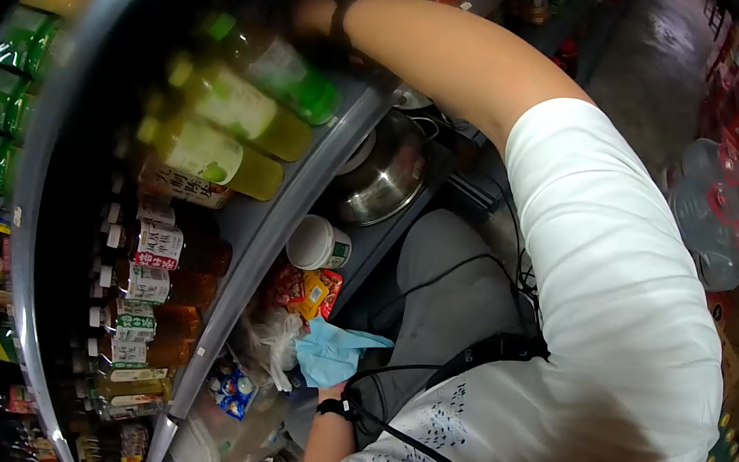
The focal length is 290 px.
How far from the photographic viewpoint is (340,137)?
382 millimetres

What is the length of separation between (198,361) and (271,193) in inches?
13.82

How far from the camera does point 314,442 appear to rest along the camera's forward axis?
49.2 centimetres

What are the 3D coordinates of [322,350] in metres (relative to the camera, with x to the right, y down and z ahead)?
(-0.107, 0.265, 0.605)

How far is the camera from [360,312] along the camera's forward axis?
1016 millimetres

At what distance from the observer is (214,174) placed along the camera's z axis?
31.4 cm

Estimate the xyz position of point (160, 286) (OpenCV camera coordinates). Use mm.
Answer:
(-300, 70, 332)

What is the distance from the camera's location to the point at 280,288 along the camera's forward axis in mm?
756

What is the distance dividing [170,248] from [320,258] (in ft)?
1.15

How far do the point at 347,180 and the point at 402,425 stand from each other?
55.8 cm

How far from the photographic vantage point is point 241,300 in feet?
1.42

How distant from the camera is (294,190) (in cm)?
39.9

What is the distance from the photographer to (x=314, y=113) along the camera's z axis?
36.4cm

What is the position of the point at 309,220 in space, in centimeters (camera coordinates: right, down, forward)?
(-13.6, -2.5, 65.0)

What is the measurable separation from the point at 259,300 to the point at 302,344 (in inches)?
8.26

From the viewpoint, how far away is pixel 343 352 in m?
0.62
